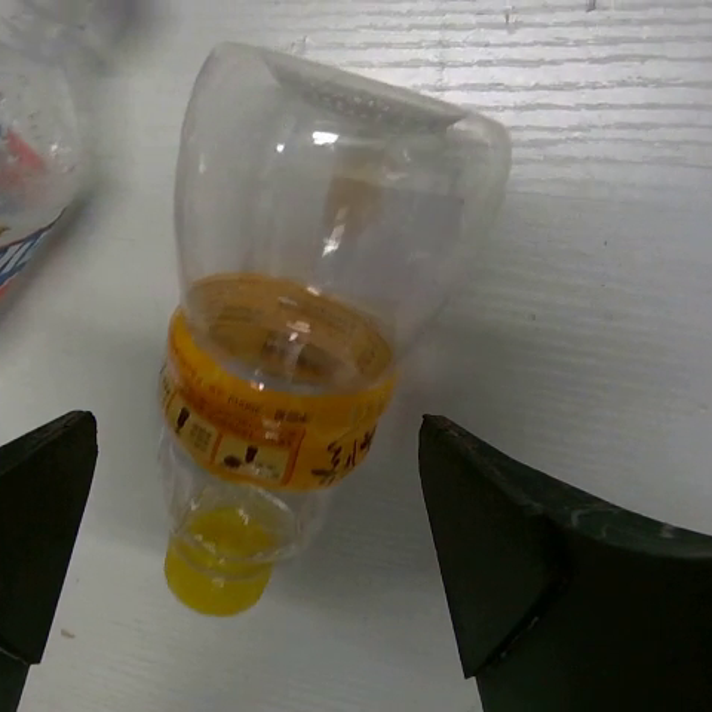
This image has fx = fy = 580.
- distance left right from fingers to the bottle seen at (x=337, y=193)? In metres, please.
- right by 0.022 metres
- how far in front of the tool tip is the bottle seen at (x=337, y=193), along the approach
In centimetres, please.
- 5.3 centimetres
